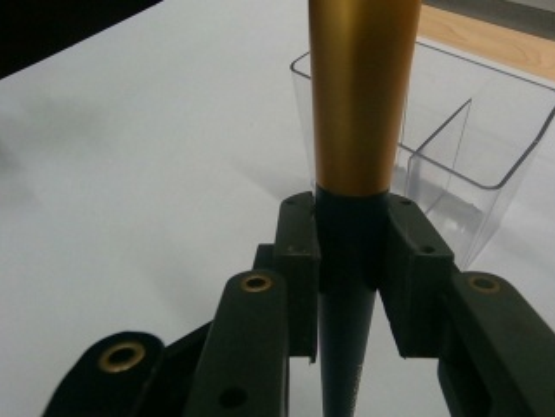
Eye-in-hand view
How much is the distance from the point at [129, 134] to the point at [257, 120] in centimetres? Return JSON.
=> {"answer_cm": 12.4}
How much is the distance from the point at [245, 65] to the point at [309, 318] in centimetres? Return JSON.
=> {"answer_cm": 37.8}
How much is the distance from the point at [252, 77] to the point at [68, 169] in centimetres? Return JSON.
=> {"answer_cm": 19.3}
More than 54 cm between the camera and the point at [129, 134]? Return JSON.
=> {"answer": false}
Taking the point at [309, 318] as the closer one, how much farther is the point at [257, 120] in centimetres? Return JSON.
=> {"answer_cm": 27.0}
I need to know if the point at [245, 65] is closer than 20 cm to the camera. Return JSON.
=> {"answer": false}
